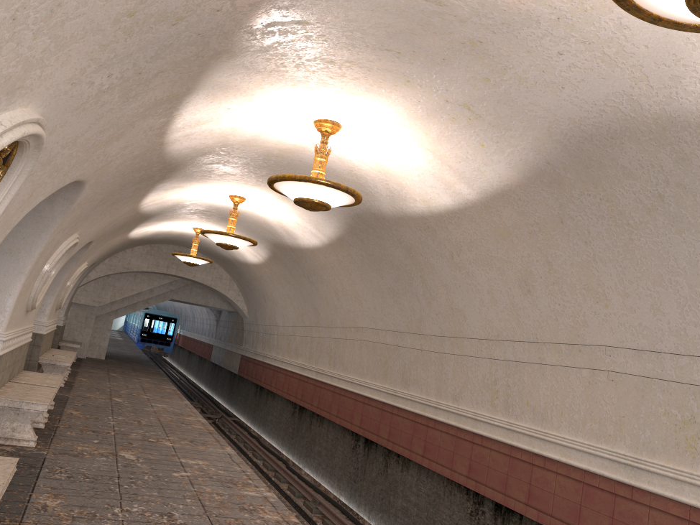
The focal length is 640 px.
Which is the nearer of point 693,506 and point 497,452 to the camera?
point 693,506

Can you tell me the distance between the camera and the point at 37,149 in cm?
359

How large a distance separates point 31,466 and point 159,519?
1.87m

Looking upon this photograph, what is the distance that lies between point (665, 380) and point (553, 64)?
2843 mm

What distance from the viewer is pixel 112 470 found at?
686 cm

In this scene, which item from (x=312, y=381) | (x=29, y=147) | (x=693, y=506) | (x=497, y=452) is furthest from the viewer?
(x=312, y=381)

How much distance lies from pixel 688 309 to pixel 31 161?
4880 millimetres

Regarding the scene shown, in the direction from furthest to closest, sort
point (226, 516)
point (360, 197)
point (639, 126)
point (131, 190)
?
point (131, 190) > point (360, 197) > point (226, 516) > point (639, 126)

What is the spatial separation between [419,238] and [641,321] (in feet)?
11.2

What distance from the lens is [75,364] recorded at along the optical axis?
706 inches

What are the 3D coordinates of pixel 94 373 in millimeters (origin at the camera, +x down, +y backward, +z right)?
(2872, -16555, -6627)

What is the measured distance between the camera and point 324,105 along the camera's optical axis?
20.5 ft

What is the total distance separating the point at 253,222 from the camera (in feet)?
42.9

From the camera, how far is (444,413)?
8788 millimetres

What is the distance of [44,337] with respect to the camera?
1308 cm

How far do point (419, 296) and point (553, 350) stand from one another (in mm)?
2852

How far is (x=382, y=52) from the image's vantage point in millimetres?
4936

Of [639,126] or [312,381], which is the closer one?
[639,126]

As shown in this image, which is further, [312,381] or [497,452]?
[312,381]

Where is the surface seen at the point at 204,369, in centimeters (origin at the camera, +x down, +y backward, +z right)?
(475, -2828, -645)

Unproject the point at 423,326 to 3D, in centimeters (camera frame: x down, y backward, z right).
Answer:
(95, -948, 110)

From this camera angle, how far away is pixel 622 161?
16.2 ft

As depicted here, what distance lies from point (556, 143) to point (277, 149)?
3.75 meters
